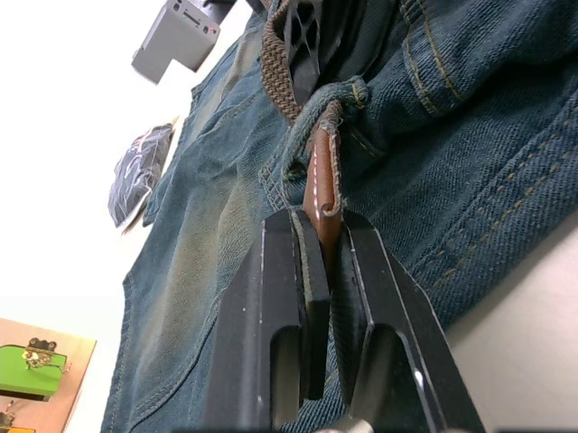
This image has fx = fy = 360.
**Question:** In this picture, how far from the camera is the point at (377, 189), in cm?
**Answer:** Approximately 13.4 cm

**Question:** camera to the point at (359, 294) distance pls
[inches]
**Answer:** Approximately 2.5 in

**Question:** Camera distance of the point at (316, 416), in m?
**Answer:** Approximately 0.112 m

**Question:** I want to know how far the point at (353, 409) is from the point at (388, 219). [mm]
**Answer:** Approximately 69 mm

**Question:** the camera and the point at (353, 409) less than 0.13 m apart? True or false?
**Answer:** True

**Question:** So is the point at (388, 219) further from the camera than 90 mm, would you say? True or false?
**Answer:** True

